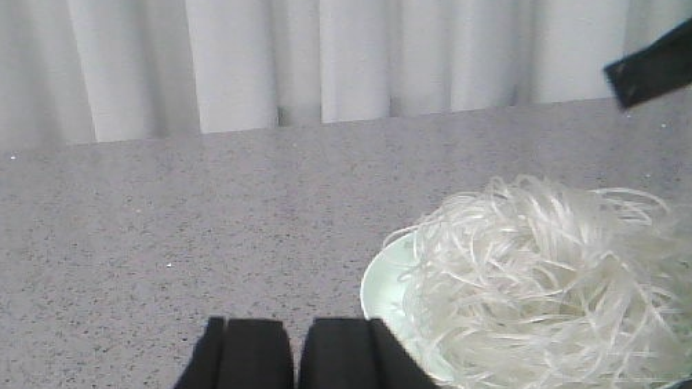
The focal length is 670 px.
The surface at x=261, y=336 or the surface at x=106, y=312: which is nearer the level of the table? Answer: the surface at x=106, y=312
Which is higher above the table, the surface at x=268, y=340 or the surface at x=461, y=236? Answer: the surface at x=268, y=340
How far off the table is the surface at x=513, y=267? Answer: about 54 millimetres
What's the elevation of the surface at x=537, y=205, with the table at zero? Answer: about 75 millimetres
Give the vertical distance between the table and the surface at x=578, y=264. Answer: about 57 millimetres
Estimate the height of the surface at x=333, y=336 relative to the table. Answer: about 173 millimetres
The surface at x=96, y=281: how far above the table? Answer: about 0 millimetres
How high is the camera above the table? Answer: about 240 millimetres
